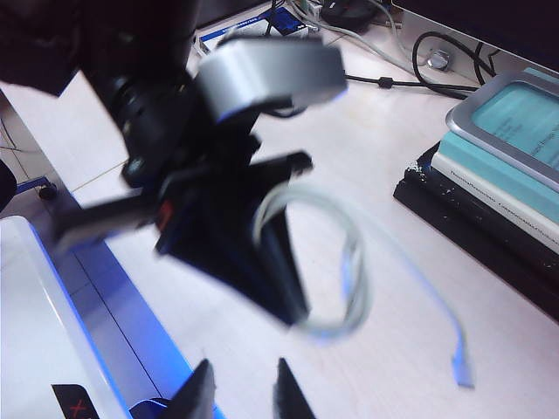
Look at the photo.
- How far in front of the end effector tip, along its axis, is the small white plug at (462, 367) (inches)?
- Approx. 7.7 inches
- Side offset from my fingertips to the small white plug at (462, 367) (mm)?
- 181 millimetres right
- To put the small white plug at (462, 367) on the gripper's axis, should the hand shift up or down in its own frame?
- Down
